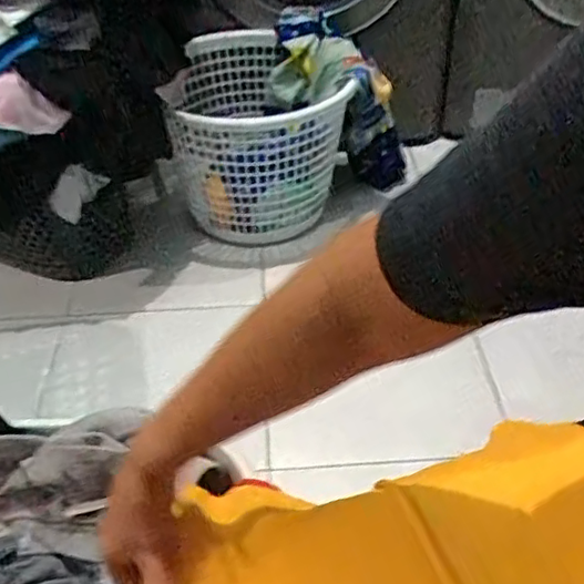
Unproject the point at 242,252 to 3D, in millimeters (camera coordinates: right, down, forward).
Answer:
(-109, -86, 1485)

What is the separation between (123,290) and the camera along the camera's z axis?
1379 mm

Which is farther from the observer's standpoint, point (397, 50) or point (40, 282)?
point (397, 50)

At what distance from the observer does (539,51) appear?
5.758 feet

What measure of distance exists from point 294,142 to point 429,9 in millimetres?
518

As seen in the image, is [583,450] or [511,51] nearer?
[583,450]

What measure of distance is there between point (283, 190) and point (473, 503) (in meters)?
1.042

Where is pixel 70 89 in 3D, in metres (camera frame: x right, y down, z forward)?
(-0.348, -0.317, 1.081)

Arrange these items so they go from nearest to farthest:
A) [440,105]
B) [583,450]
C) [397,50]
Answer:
[583,450] → [397,50] → [440,105]

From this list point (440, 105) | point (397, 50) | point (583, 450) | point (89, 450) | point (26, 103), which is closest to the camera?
point (583, 450)

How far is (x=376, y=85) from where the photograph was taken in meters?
1.402

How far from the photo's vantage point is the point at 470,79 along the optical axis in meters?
1.733

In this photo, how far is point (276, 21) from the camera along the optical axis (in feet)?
5.101

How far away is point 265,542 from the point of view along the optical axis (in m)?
0.476

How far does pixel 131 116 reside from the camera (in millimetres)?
1200

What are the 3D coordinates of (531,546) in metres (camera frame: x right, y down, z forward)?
(0.147, 0.157, 0.411)

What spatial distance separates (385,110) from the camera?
144.9 centimetres

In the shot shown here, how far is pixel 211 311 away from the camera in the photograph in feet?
4.447

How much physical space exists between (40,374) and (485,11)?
4.241 feet

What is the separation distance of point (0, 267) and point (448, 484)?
1.199 metres

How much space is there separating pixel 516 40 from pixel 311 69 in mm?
581

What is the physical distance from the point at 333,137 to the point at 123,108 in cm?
43.7

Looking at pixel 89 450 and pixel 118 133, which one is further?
pixel 118 133
